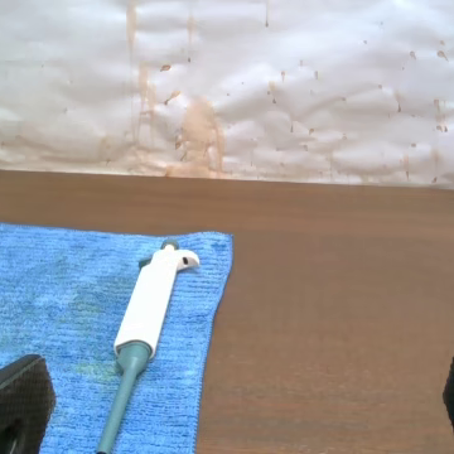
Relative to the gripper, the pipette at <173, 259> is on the left.
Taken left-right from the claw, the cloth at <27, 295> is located 21.1 cm left.
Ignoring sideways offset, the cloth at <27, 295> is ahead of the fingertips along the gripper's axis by 22.5 cm.
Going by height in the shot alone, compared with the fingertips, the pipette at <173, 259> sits higher.
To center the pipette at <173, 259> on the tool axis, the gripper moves 8.0 cm left and 12.7 cm down.
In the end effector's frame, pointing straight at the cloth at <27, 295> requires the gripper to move down.
